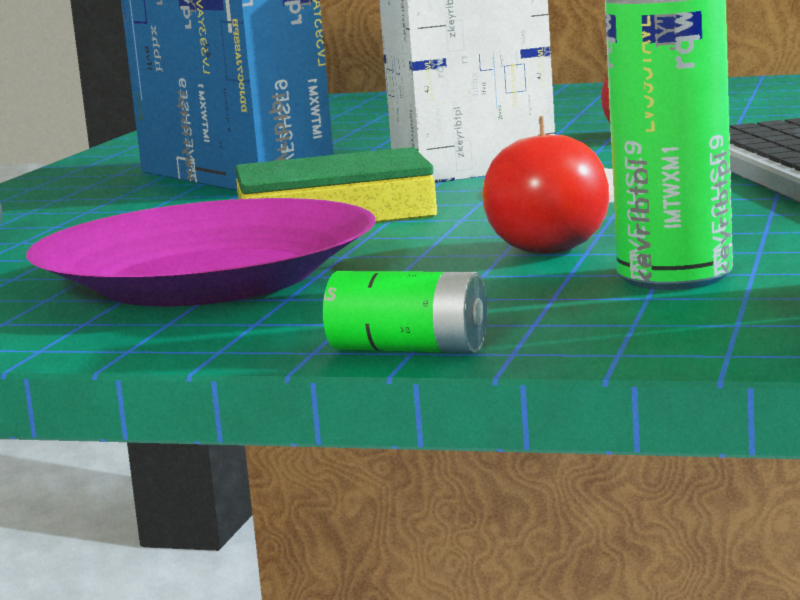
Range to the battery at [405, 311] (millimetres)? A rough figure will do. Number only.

651

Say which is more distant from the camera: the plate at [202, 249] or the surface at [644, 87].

plate at [202, 249]

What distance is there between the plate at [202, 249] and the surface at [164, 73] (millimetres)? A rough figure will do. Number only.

271

